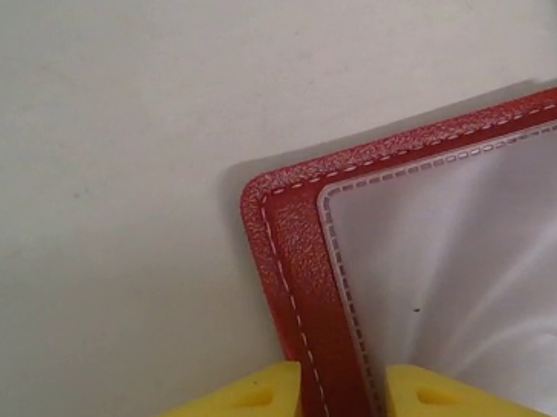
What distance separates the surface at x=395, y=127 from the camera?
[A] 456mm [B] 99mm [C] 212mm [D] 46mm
B
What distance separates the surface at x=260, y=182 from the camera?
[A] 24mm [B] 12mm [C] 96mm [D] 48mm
C
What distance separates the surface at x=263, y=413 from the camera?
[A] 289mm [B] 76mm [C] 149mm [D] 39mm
B
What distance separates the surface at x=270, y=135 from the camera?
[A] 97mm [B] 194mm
A
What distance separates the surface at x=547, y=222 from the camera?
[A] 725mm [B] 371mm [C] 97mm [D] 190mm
C
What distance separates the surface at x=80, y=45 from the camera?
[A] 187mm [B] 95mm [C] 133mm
B
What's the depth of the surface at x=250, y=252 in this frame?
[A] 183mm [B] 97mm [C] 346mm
B
